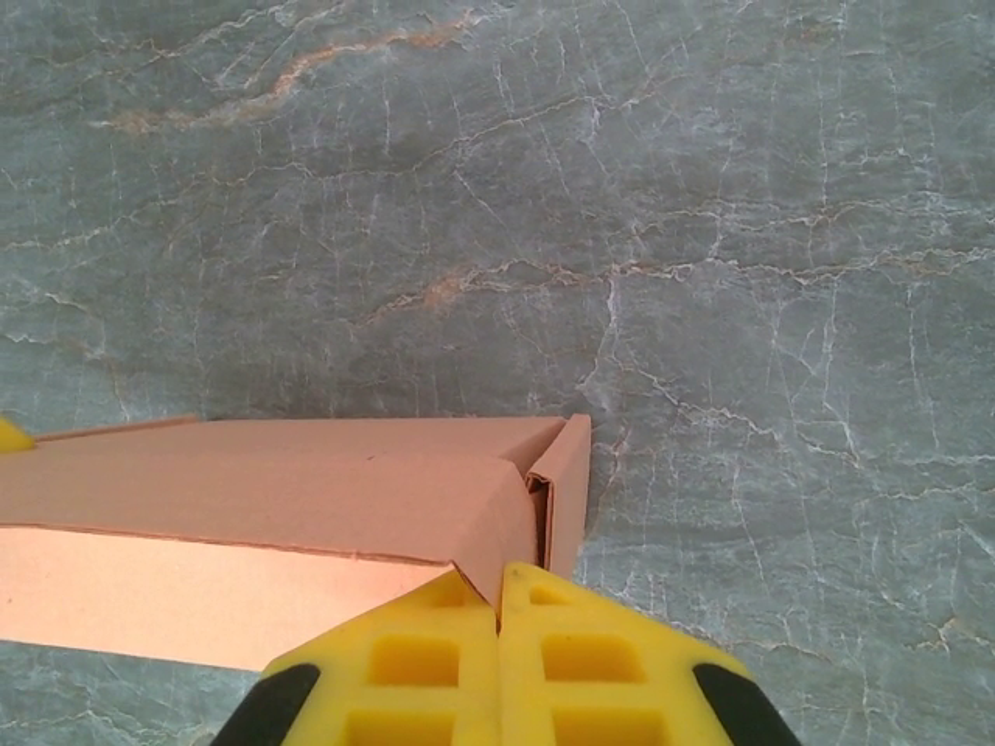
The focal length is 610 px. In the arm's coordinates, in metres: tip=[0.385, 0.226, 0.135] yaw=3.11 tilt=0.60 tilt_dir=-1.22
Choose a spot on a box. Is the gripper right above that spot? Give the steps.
Box: at (174, 540)
Going straight down, the gripper lands at: (591, 503)
Error right in the image ≈ -0.062 m
Error up in the image ≈ 0.006 m (as if seen from straight overhead; perspective puts the point's pixel below the landing spot)
Image right, in the arm's axes = (cos(yaw), sin(yaw)) = (cos(3.11), sin(3.11)) = (-1.000, 0.032)
Image up, in the arm's axes = (-sin(yaw), cos(yaw)) = (-0.032, -1.000)
Move = error right × image right + error up × image up = -0.062 × (-1.000, 0.032) + 0.006 × (-0.032, -1.000) = (0.062, -0.008) m
New position = tip + move = (0.385, 0.226) + (0.062, -0.008) = (0.447, 0.218) m
Length of the move = √(0.062² + (-0.008)²) = 0.063 m
Lined up (within 0.02 m)? 0.063 ≥ 0.02, so no
